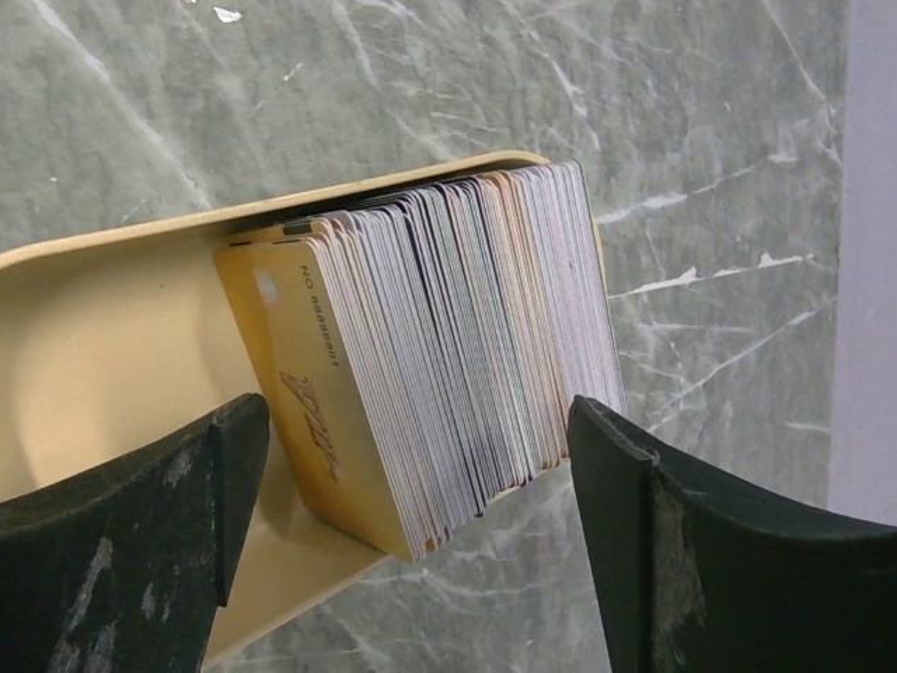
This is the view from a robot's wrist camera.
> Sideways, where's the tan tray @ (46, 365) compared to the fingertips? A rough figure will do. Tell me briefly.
Approximately 0.09 m left.
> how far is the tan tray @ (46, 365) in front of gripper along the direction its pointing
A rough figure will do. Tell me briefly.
Approximately 0.01 m.
